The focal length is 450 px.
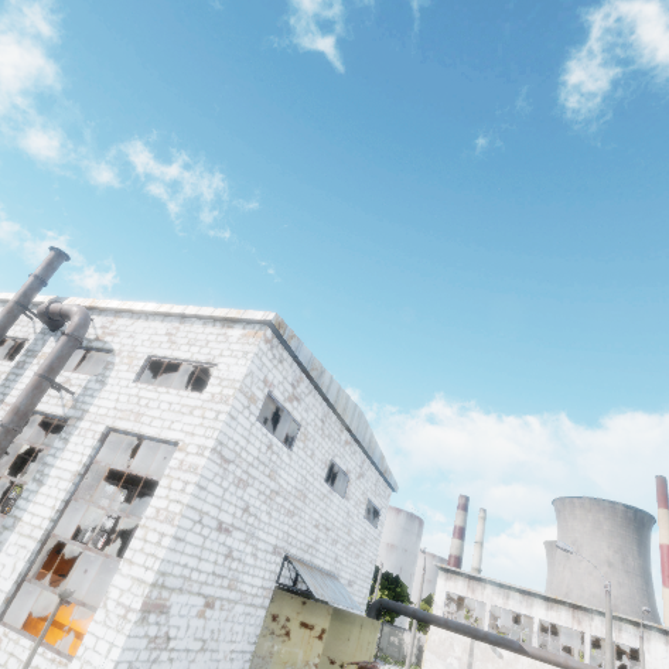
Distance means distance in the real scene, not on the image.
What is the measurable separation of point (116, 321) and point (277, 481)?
8.24m

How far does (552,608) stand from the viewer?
40967 mm

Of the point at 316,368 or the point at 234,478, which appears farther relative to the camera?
the point at 316,368

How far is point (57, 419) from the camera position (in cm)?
1533

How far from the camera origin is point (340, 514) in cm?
2135

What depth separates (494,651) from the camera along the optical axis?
4077cm

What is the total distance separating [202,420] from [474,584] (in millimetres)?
41186

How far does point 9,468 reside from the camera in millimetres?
38941

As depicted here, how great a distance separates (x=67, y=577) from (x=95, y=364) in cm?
997

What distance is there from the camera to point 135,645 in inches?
424

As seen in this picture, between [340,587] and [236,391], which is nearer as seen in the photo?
[236,391]

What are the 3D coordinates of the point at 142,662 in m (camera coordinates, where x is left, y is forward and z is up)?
(4.43, 11.03, -7.59)

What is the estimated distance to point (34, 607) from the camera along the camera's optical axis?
48.1ft

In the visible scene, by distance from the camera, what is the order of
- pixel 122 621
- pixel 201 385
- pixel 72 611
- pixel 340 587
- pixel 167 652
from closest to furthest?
pixel 122 621 < pixel 167 652 < pixel 72 611 < pixel 340 587 < pixel 201 385

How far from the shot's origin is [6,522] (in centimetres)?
1337

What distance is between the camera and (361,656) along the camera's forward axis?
66.9 feet

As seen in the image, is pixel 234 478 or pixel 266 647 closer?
pixel 234 478

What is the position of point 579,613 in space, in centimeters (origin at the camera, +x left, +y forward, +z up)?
(-2155, 4020, -2447)

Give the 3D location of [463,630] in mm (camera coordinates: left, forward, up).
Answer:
(-7352, 26286, -16781)

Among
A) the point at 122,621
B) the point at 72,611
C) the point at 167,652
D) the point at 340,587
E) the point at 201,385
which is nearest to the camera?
the point at 122,621

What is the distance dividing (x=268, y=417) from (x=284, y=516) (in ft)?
24.8

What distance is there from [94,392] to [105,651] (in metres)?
7.46

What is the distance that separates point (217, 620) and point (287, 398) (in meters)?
6.69
